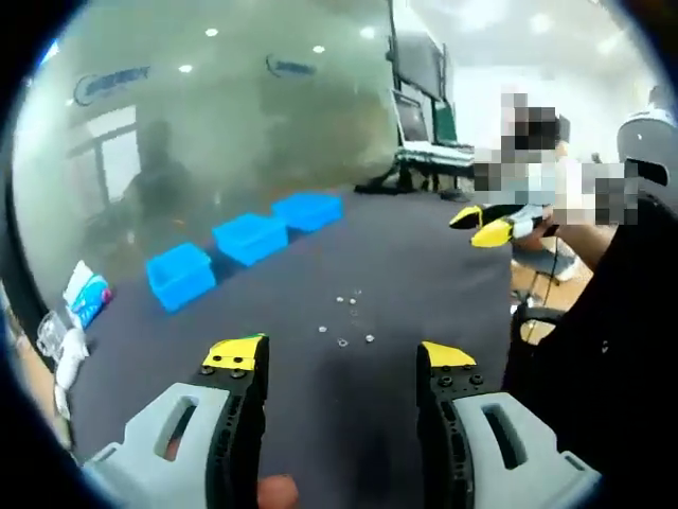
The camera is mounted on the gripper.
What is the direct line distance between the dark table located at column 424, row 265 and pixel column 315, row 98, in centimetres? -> 76.7 cm.
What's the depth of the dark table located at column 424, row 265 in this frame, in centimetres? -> 35.2 cm.
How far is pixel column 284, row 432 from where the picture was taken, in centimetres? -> 13.6 cm.
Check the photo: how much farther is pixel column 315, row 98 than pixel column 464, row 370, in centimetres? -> 67.0 cm.
